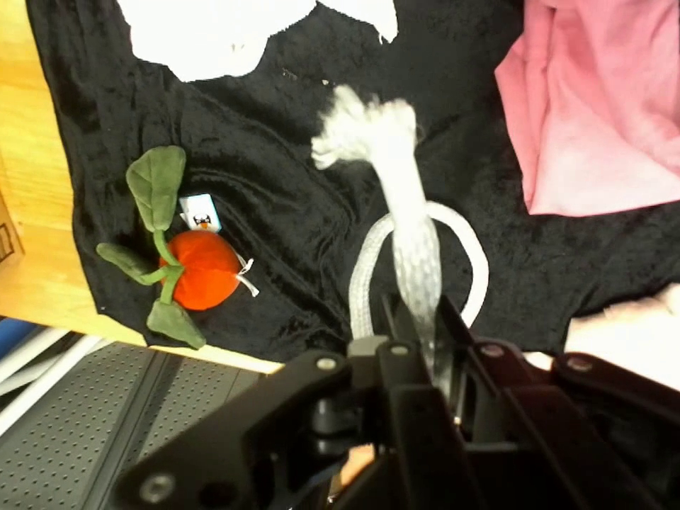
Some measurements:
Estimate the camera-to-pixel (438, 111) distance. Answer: 421mm
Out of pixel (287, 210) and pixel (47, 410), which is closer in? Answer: pixel (287, 210)
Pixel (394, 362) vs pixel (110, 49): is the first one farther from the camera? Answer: no
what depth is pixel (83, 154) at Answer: 492mm
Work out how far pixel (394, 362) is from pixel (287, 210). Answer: 383mm
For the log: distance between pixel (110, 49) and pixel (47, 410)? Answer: 1012mm
